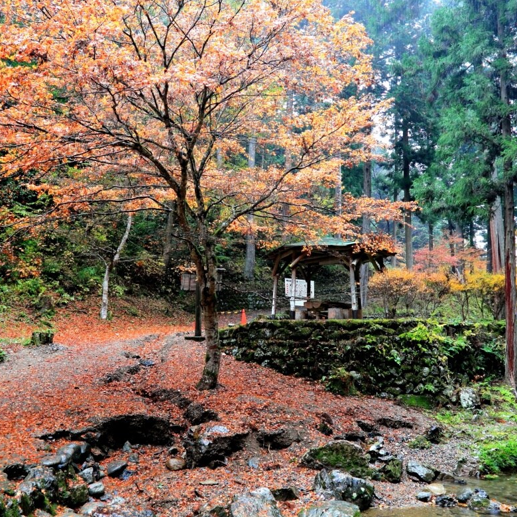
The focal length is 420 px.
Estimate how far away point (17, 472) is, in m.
4.473
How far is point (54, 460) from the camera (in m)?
4.859
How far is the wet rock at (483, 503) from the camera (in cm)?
504.3
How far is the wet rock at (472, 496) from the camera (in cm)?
522.3
